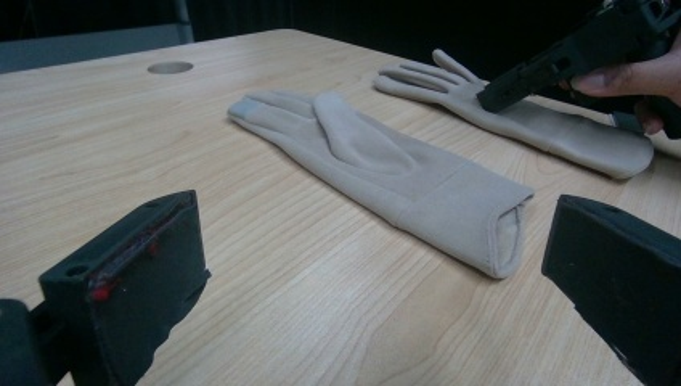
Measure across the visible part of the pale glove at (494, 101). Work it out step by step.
Physical span ≈ 24.6 cm
Edge pixels: (394, 64), (649, 159)
Span in pixels = √((649 − 394)² + (159 − 64)²) = 272 px
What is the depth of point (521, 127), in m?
0.286
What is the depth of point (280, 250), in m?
0.179
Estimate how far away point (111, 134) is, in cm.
26.9
